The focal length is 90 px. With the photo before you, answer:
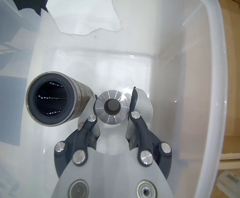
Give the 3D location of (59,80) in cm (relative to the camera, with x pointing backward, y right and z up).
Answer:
(-8.3, -5.4, 1.3)

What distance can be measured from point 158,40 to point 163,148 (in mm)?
126

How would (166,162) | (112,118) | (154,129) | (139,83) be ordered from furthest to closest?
(139,83)
(154,129)
(112,118)
(166,162)

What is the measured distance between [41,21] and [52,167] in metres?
0.218

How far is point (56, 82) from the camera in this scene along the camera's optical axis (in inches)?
3.43

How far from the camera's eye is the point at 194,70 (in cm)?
7.1

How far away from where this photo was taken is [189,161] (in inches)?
2.51

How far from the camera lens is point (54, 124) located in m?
0.080

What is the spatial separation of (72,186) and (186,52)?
0.428ft

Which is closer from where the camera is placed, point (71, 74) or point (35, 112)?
point (35, 112)

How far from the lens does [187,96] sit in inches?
2.97

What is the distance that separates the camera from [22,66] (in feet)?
0.493

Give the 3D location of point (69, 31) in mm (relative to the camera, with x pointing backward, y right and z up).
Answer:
(-159, -89, 117)

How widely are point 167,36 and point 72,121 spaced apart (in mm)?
185

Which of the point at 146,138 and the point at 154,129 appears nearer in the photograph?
the point at 146,138

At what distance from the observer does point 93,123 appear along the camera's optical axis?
0.084 metres

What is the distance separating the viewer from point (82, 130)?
7.6 cm
